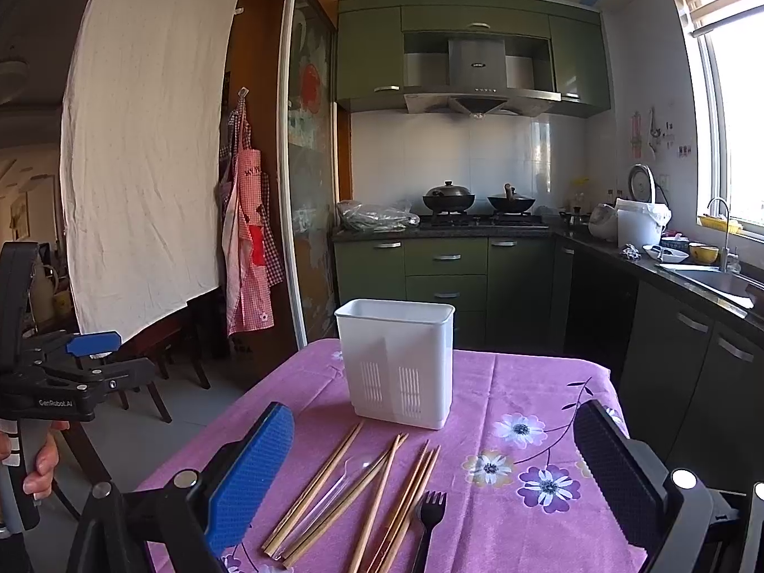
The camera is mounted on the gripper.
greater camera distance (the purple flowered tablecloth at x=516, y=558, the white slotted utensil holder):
the white slotted utensil holder
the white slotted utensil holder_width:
0.143 m
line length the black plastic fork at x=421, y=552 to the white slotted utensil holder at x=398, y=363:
0.222 m
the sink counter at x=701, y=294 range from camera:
0.702 m
